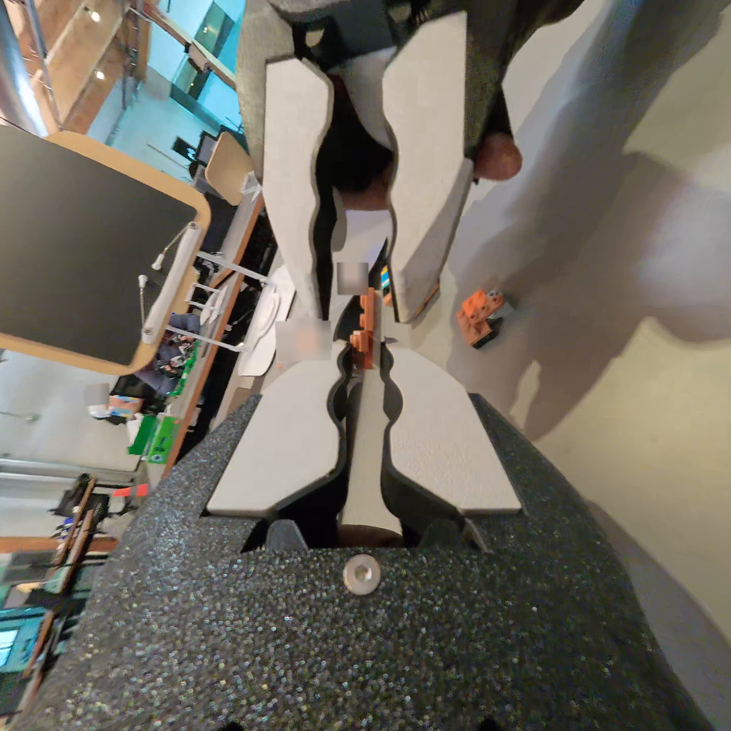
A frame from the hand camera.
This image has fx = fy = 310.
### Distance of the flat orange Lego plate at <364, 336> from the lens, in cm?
11.8

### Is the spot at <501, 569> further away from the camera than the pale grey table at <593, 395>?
no

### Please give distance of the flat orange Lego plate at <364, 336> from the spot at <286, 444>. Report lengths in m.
0.055

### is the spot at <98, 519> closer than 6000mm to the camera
yes

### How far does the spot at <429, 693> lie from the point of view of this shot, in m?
0.039

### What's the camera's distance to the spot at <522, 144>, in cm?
23.2

